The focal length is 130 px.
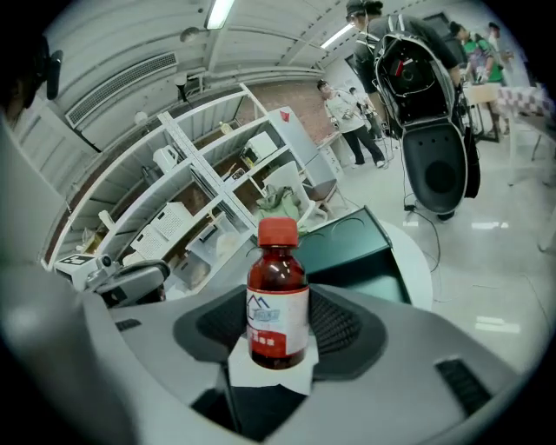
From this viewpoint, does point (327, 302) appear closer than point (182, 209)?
Yes

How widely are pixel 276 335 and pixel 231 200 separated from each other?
1149 mm

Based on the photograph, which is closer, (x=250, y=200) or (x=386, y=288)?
(x=386, y=288)

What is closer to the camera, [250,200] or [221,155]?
[221,155]

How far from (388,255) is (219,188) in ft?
3.826

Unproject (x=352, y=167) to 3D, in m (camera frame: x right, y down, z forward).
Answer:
(1.439, -1.029, 2.258)

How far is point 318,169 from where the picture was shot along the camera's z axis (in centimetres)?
178.0

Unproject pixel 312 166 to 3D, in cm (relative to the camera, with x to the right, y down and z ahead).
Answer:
(46.9, -73.9, 170.1)

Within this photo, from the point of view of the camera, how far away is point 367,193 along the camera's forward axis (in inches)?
57.96

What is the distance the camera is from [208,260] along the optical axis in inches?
39.52

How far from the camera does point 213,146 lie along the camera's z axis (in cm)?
101.9

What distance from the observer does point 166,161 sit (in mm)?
863

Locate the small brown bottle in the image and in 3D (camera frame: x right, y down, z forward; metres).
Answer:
[279,292], at (0.001, 0.043, 0.073)

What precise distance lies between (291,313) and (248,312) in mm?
30

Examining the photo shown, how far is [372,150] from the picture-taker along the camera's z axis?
1681 millimetres

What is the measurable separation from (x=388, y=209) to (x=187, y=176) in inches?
82.67

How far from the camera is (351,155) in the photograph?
2384 millimetres

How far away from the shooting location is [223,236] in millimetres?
1059
